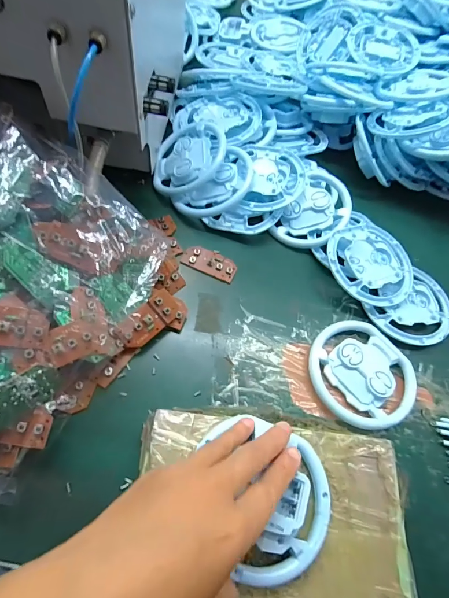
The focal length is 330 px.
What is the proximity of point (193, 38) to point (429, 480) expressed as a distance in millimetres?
679

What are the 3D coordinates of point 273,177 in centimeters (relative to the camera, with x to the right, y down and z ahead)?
(6.1, -14.9, 40.8)

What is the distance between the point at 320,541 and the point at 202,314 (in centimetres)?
20.7

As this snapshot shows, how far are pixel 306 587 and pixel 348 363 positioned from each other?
0.586 feet

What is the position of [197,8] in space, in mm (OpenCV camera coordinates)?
(-49, -518, 593)

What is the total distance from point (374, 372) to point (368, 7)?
1.905 feet

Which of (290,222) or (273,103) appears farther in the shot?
(273,103)

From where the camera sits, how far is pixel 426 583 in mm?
259

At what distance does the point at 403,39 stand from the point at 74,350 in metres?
0.619

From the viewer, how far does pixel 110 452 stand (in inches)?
10.48

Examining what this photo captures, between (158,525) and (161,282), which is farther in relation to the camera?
(161,282)

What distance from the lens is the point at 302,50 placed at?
1.820 feet

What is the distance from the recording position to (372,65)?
0.476 m

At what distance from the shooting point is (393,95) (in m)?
0.451

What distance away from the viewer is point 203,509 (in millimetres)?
170

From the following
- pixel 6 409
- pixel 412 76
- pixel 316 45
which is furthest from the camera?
pixel 316 45

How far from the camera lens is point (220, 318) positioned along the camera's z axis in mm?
341

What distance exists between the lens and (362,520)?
9.93 inches

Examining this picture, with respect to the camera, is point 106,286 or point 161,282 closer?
point 106,286

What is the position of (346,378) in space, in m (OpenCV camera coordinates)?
(0.119, 0.077, 0.322)

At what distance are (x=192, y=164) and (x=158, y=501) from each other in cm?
34.4

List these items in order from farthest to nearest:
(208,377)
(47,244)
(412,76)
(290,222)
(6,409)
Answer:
(412,76) → (290,222) → (208,377) → (47,244) → (6,409)

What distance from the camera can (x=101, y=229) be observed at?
27.7cm
